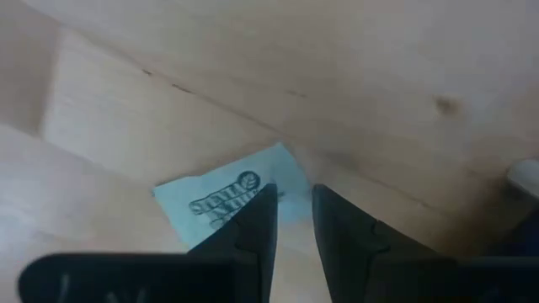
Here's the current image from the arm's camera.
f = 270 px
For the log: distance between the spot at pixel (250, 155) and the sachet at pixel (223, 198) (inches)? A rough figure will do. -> Approximately 1 in.
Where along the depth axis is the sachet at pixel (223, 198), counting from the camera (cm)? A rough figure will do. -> That's 12 cm.
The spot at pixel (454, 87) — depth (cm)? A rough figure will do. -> Looks like 9 cm.
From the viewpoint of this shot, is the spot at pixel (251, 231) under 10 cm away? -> yes
